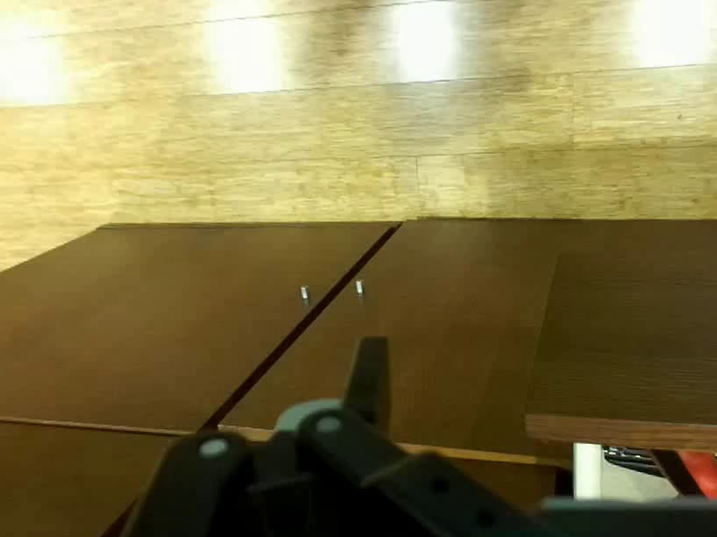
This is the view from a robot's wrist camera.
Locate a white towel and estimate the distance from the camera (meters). There isn't a white towel in this view.
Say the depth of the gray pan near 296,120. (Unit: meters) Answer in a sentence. I don't see the gray pan anywhere in the frame.
Distance from the spot at pixel 195,39 to the spot at pixel 249,101 in meters? Tell me briefly. My estimate is 0.15 meters.
In terms of distance from the camera, does the wooden floor near 576,118 exceed the spot at pixel 18,432? Yes
